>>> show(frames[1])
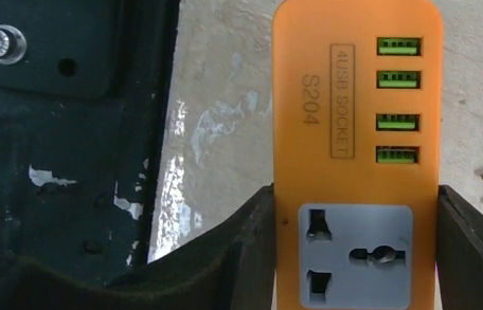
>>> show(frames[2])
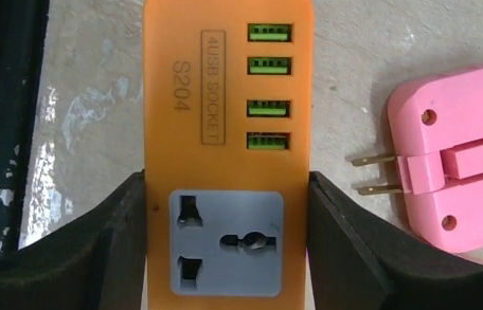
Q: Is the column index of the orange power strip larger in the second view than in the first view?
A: No.
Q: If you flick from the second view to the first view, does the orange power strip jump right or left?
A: Right.
